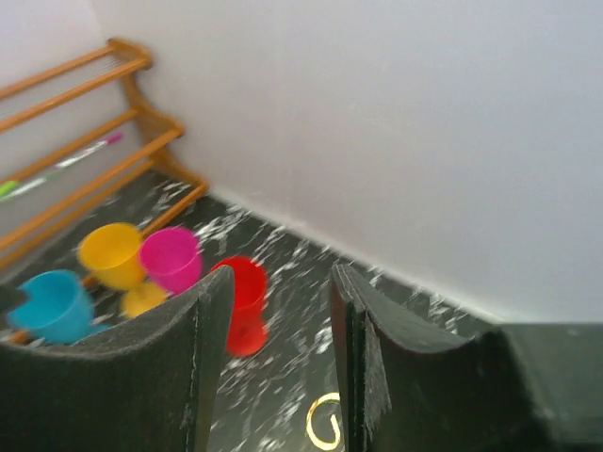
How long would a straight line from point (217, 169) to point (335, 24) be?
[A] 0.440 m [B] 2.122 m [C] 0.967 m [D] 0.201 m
[A]
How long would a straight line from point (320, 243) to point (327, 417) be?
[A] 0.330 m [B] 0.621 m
[A]
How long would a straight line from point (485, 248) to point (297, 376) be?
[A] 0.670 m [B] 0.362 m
[B]
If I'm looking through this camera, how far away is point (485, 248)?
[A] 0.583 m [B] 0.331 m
[A]
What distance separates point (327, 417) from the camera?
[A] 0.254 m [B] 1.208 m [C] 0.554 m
[C]
